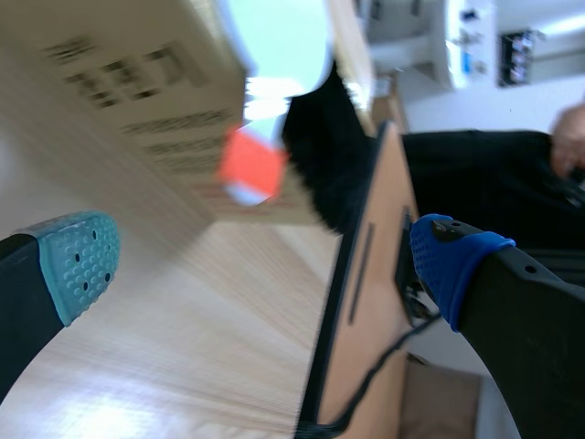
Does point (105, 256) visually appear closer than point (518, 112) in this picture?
Yes

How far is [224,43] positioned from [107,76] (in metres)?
0.06

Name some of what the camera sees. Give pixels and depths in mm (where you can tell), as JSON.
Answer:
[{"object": "pale disc", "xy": [274, 42]}, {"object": "cardboard box", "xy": [120, 101], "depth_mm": 169}]

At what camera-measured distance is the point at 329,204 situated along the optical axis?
20.0 centimetres

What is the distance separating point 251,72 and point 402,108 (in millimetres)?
2365

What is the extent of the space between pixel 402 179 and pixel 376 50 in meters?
1.69

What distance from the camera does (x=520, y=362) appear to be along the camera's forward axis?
73mm

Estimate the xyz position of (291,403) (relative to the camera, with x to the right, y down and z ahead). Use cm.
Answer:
(-0.8, 20.6, 39.4)

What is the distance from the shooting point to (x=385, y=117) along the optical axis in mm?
2130

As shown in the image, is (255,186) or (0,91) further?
(0,91)

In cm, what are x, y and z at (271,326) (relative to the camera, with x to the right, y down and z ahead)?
(-2.6, 10.8, 35.5)

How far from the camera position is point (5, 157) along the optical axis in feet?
0.53

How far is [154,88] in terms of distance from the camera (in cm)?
15.3

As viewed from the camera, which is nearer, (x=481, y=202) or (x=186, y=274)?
(x=186, y=274)

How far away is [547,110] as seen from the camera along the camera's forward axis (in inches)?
78.22

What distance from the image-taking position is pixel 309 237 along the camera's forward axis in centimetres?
42.0

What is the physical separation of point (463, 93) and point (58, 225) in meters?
2.46

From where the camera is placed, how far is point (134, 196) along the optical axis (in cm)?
22.0
